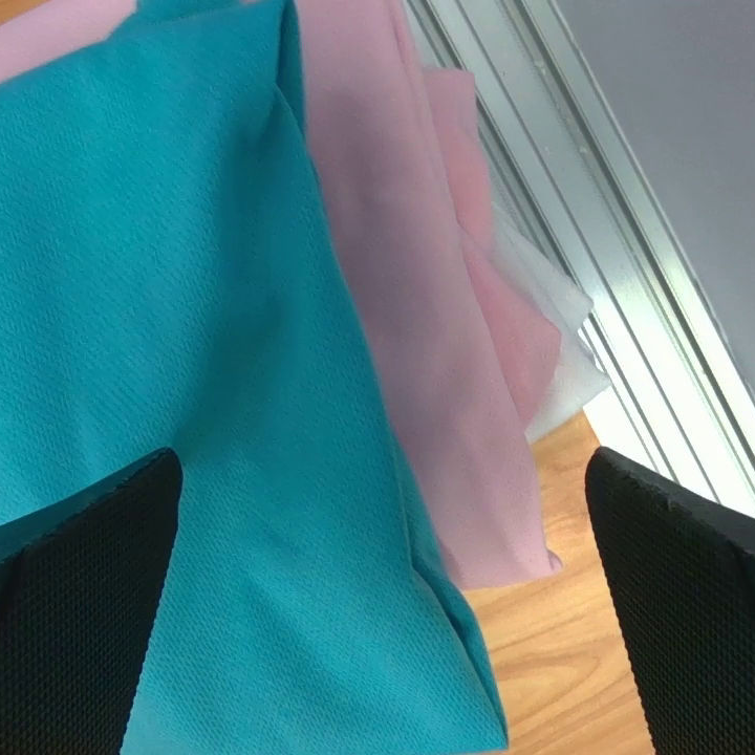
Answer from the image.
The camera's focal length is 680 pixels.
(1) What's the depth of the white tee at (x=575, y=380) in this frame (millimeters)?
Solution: 245
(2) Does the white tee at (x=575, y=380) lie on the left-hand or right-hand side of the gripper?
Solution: right
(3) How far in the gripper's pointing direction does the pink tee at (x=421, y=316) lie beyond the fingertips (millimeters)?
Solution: 49
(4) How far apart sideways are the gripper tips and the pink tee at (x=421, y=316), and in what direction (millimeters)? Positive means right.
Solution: 9
